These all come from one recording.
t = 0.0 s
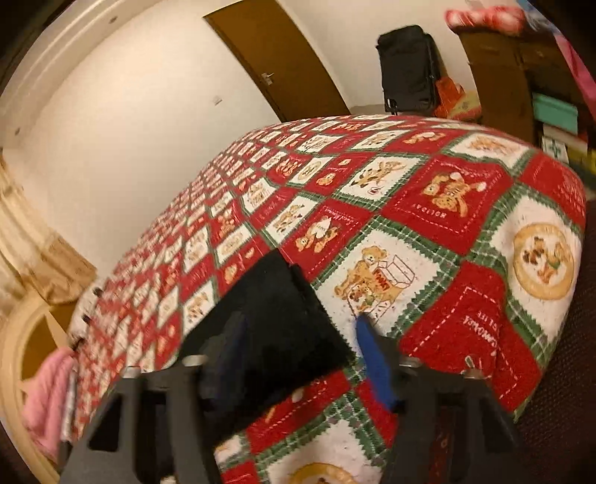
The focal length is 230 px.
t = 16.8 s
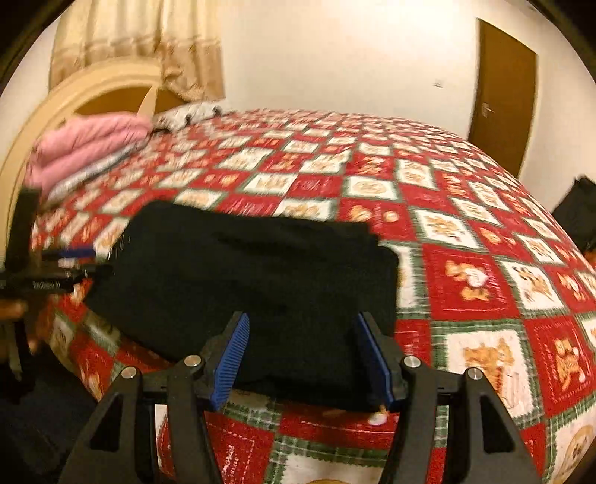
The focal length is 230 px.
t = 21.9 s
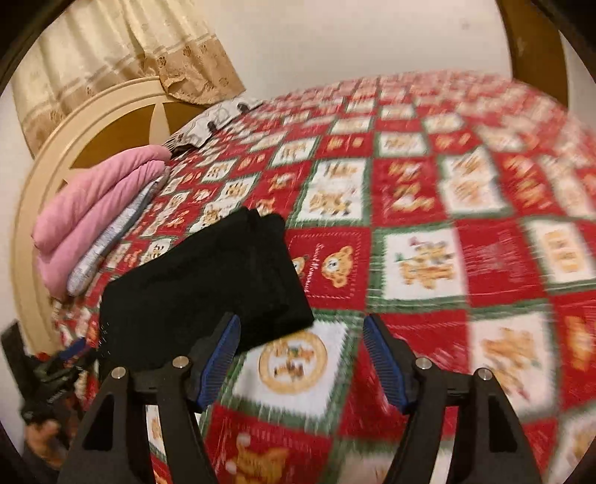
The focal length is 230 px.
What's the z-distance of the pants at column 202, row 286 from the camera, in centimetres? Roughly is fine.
20 centimeters
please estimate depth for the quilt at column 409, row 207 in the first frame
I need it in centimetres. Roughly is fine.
16 centimeters
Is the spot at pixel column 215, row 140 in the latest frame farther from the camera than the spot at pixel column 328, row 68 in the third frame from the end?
No
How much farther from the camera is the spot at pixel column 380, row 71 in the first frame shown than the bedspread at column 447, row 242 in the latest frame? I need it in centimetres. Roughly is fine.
143 centimeters
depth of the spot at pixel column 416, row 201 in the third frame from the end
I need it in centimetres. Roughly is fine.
16 centimeters
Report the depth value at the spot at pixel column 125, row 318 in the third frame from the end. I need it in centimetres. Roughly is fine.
54 centimeters
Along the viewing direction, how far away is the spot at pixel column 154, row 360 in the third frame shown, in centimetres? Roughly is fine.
17 centimeters
